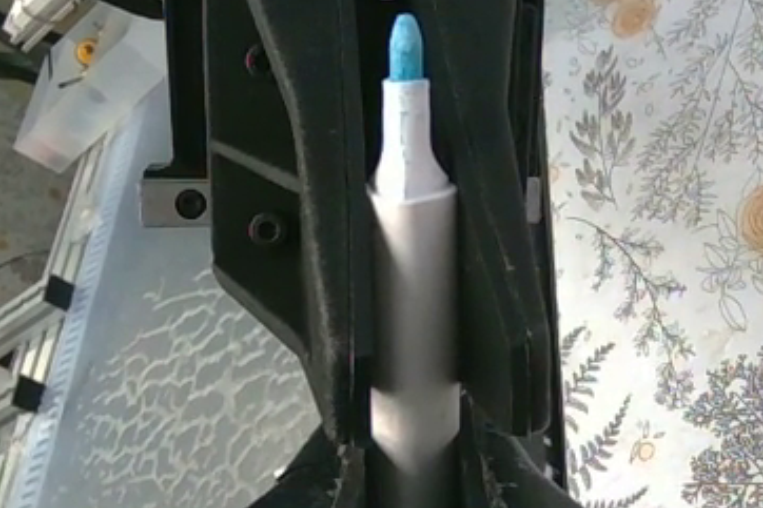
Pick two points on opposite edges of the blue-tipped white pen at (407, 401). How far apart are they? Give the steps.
Physical size: about 1.1 cm
Opposite edges: (372, 401), (458, 401)
Size in the image = 458 - 372 = 86 px
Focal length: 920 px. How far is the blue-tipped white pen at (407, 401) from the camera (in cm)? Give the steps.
Distance from the camera = focal length * physical size / size in the image = 920 * 1.1 / 86 = 11.8 cm
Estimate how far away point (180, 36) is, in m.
0.173
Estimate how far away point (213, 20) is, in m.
0.156
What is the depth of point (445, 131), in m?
0.119
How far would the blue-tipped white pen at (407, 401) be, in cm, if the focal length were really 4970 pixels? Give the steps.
Distance from the camera = focal length * physical size / size in the image = 4970 * 1.1 / 86 = 63.6 cm
